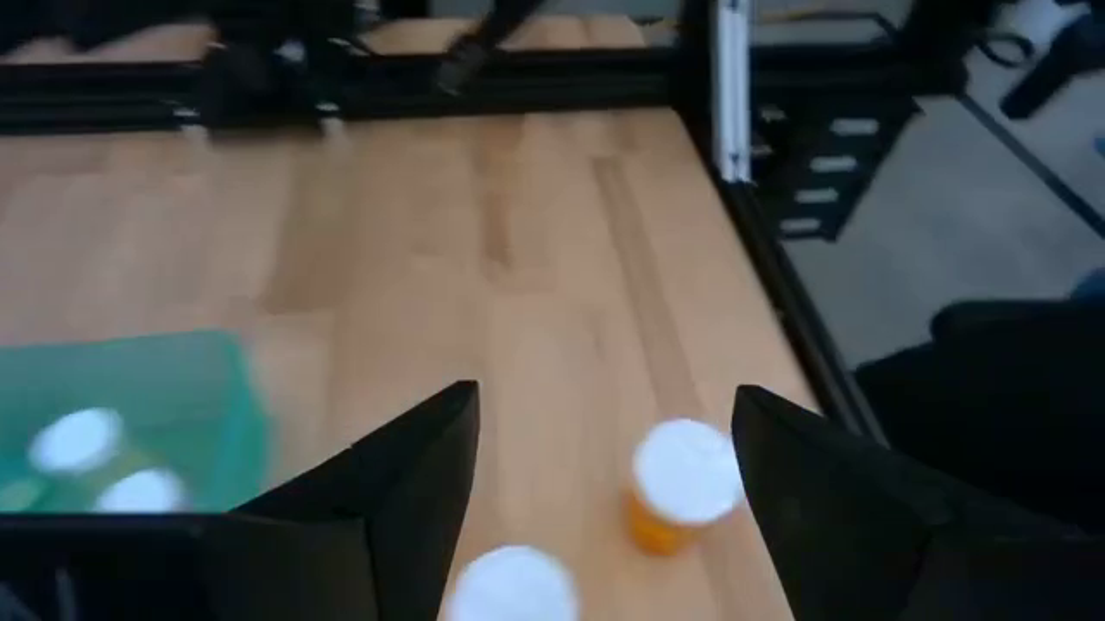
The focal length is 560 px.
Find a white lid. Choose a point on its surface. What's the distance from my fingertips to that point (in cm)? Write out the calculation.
Where the fingertips would meet: pixel (609, 413), depth ≈ 11.0 cm
White lid: pixel (684, 459), depth ≈ 24.2 cm
Ahead = object depth - fingertip depth = 24.2 - 11.0 = 13.2 cm
Right of the fingertips ≈ 4.5 cm
Down from the fingertips ≈ 4.3 cm
Total distance = √(ahead² + right² + down²) = √(13.2² + 4.5² + 4.3²) = 14.6 cm
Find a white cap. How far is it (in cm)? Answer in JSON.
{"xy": [75, 445], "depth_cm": 23.6}
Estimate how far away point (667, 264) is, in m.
0.417
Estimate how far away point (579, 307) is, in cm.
38.7
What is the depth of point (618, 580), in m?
0.277
